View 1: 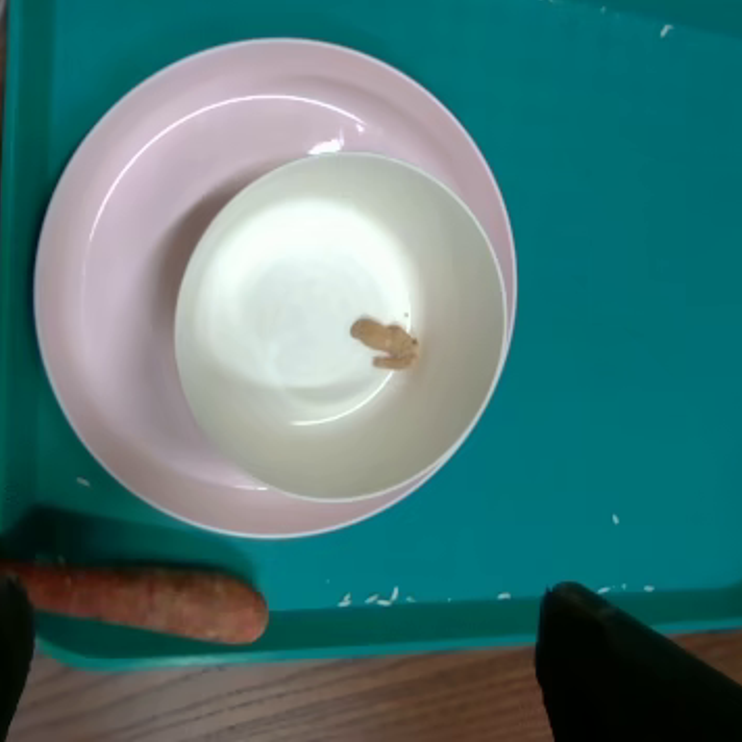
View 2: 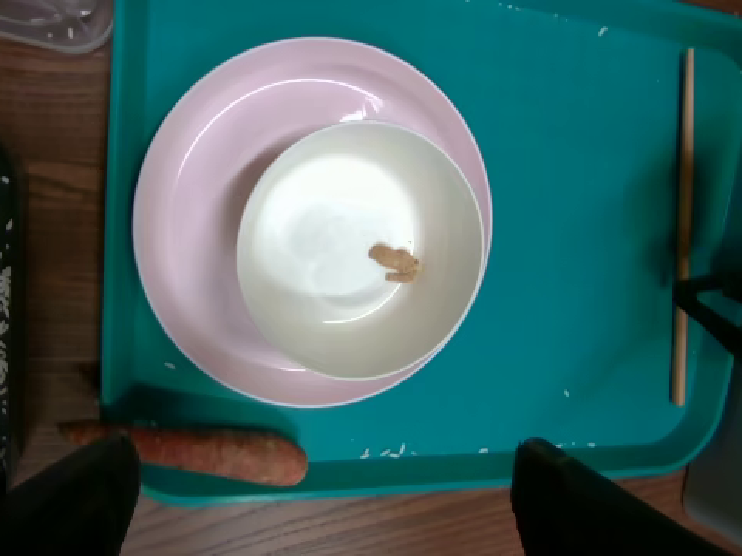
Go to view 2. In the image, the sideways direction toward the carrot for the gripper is left.
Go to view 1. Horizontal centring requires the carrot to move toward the right.
